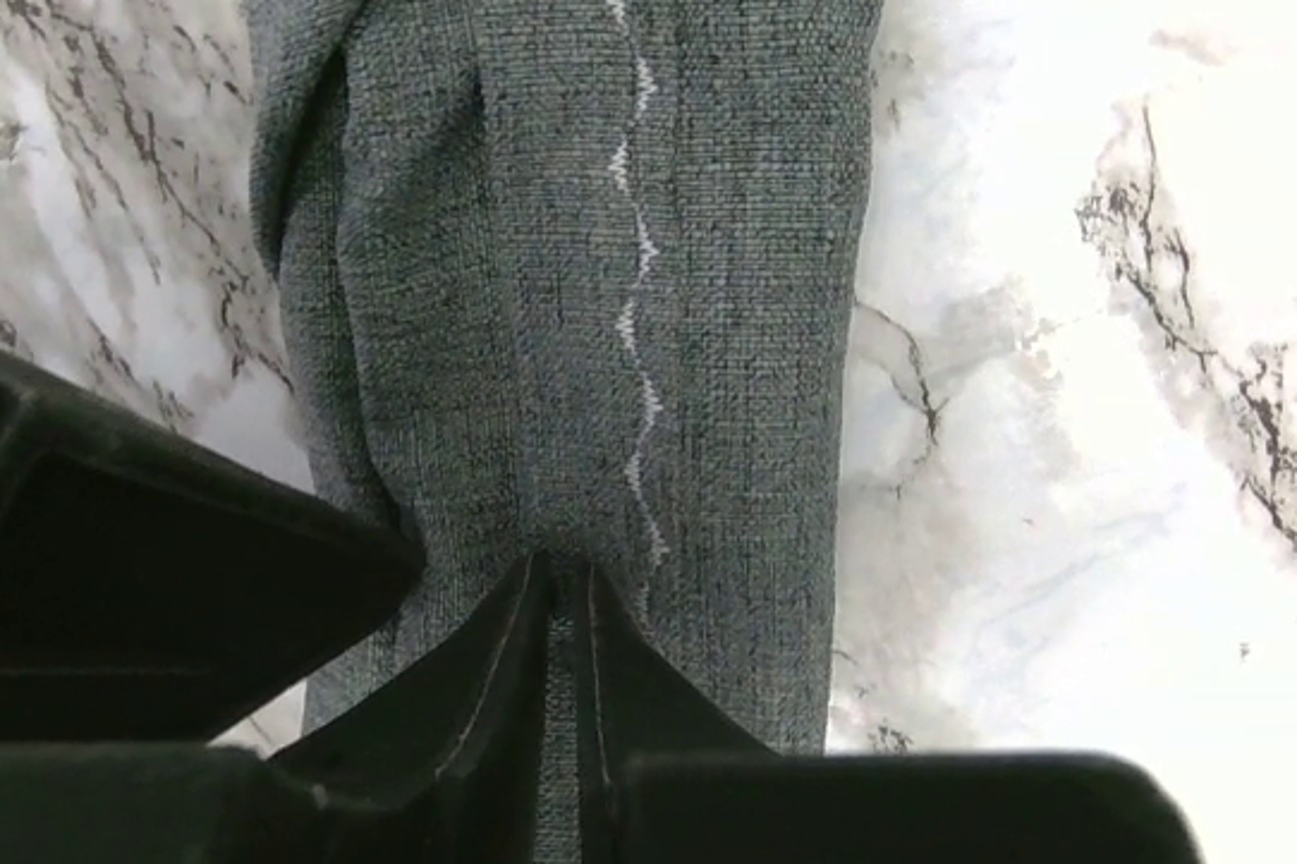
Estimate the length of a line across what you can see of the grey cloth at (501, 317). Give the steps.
Physical size ≈ 8.6 cm
Opposite edges: (283, 317), (848, 317)
Apparent size = 848 - 283 = 565 px
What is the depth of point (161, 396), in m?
0.167
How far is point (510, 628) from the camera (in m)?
0.112
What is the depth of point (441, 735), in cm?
8.1
